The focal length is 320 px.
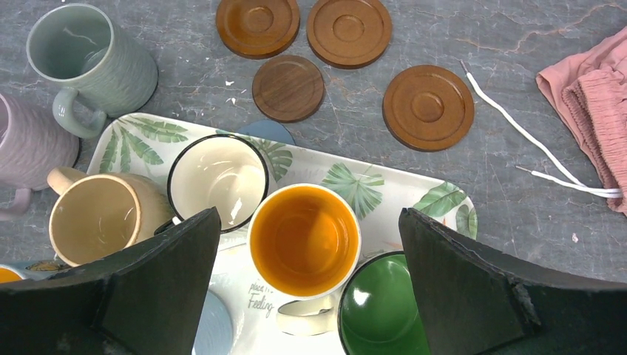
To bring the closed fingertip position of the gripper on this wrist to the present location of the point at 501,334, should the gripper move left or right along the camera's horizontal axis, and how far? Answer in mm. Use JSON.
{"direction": "right", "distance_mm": 44}

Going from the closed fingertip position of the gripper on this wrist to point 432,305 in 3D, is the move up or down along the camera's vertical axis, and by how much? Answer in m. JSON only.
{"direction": "down", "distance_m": 0.027}

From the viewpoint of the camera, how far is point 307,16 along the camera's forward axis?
0.422 m

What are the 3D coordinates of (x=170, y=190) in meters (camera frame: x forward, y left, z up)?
(0.276, 0.123, -0.010)

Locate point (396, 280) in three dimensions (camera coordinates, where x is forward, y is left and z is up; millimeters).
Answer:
(341, -91, -109)

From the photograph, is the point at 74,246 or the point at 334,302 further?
the point at 74,246

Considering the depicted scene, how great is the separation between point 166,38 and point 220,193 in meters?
0.243

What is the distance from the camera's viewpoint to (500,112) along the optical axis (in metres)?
0.392

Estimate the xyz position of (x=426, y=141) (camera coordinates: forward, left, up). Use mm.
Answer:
(378, -136, 44)

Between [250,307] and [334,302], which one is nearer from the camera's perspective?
[334,302]

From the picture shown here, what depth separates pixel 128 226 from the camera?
0.352 meters

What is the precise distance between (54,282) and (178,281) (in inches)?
1.72

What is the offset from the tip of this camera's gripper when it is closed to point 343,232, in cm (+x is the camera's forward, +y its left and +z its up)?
(17.7, -3.4, -3.8)

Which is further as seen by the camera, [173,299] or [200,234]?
[200,234]

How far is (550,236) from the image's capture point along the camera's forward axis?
364 mm

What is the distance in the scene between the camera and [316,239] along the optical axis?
0.353 m

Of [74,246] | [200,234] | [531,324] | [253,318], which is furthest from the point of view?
[253,318]

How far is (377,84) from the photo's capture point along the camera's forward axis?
15.86 inches

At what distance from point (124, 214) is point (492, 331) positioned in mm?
370

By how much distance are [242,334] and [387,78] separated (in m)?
0.346

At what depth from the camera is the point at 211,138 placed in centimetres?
28.4

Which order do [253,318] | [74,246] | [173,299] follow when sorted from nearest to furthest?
[173,299]
[74,246]
[253,318]

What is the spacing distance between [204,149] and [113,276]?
229 mm

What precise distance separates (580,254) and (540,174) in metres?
0.099

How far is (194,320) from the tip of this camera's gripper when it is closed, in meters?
0.064

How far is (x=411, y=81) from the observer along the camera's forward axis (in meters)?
0.394

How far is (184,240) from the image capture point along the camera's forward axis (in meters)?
0.108
